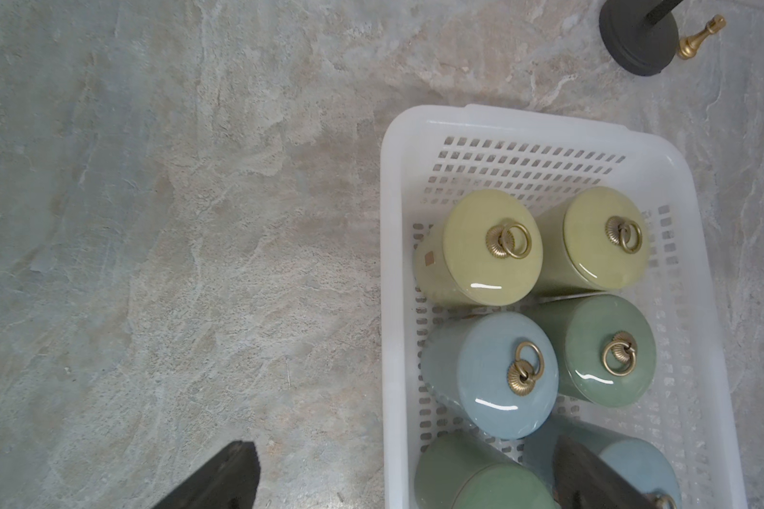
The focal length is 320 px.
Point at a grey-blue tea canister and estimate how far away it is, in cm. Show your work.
Location: (489, 364)
Edge pixels: (461, 415), (528, 318)
Size in pixels = √((528 - 461)² + (415 - 318)²) = 118 px
Actual size ≈ 7.6 cm
Distance from the camera = focal length × actual size / size in pixels = 320 × 7.6 / 118 = 20.6 cm
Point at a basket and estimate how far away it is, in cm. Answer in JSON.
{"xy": [454, 151], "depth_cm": 24.8}
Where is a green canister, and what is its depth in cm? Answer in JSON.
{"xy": [598, 330], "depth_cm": 23.8}
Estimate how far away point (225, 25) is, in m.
0.301
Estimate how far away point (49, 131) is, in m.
0.257
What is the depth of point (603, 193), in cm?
25.6
